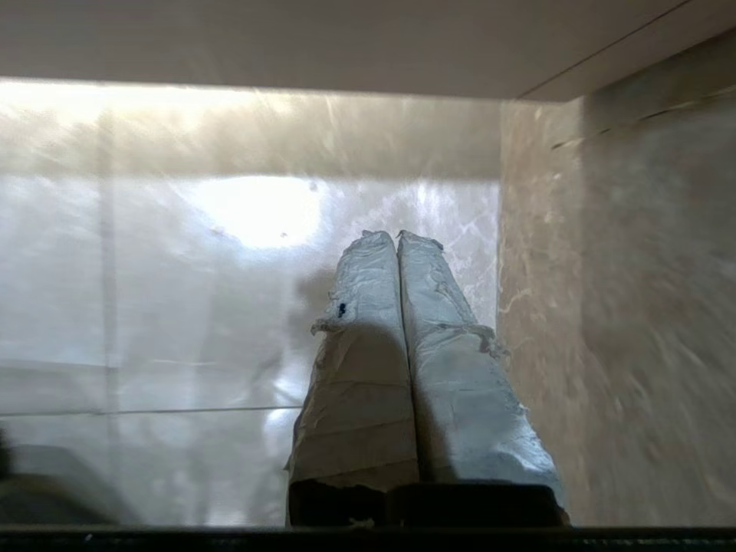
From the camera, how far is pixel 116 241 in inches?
26.55

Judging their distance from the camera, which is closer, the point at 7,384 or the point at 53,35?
the point at 53,35

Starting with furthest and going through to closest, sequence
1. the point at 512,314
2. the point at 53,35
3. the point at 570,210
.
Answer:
the point at 512,314 → the point at 570,210 → the point at 53,35

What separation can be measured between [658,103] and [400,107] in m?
0.37

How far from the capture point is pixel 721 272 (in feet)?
1.22

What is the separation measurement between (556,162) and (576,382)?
0.26 m

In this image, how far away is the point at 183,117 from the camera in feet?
2.22

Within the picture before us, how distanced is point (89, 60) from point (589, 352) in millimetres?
557

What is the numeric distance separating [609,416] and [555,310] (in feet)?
0.46

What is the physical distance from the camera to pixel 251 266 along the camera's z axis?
70.5 cm

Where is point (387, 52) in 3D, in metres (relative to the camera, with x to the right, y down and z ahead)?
(0.016, -0.182, 0.401)

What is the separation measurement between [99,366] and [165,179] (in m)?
0.28

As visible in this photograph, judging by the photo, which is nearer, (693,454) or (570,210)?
(693,454)

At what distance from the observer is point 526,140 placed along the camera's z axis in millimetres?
673

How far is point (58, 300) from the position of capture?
0.67 meters

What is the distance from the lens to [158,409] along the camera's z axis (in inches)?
27.55

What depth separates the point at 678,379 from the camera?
412mm

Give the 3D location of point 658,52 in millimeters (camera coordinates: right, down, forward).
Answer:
(238, -183, 409)

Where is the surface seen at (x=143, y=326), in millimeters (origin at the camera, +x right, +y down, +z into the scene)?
(-318, 71, 688)

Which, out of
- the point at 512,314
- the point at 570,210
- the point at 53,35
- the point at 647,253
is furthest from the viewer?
the point at 512,314

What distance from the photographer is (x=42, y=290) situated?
26.12 inches

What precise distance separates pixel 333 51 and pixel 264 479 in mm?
604

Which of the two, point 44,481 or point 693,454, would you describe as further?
point 44,481
